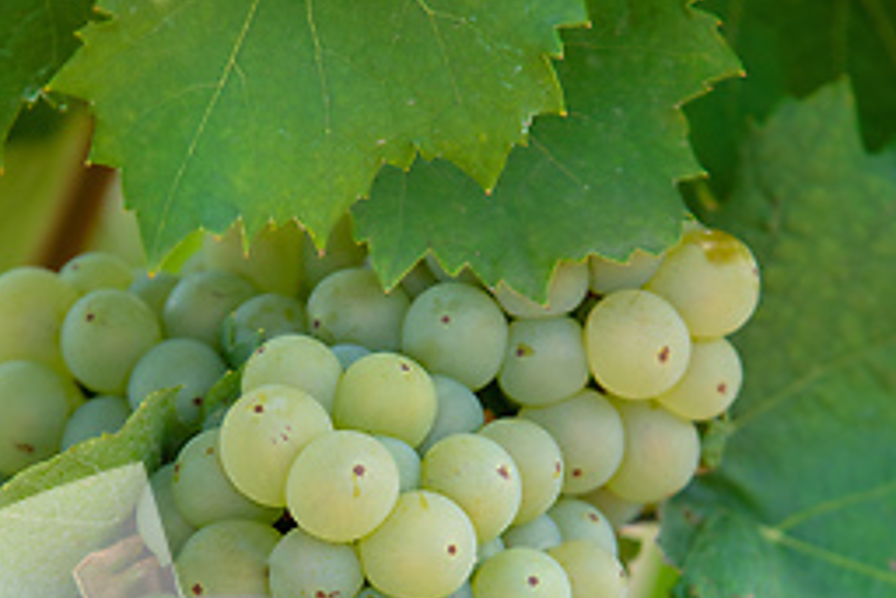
How far does the camera sit from the green grape at <267, 438>?
Answer: 12.1 inches.
When you look at this photo, can you tell me which of the two, the surface at <757, 379> or the surface at <446, 33>, is positioned farther away from the camera that took it?
Answer: The surface at <757, 379>.
Find the distance between the surface at <197, 155> and the green grape at <267, 438>.
Answer: 1.7 inches.
Quick sanity check: the surface at <197, 155> more than 20 inches out from the camera? Write 1 for yes and 0 for no.
Answer: 0
I'm wondering how far the surface at <187, 124> is from the surface at <757, 379>.
Answer: 4.3 inches.
Is the surface at <187, 124> out past 20 inches from the camera? Write 1 for yes and 0 for no.
Answer: 0
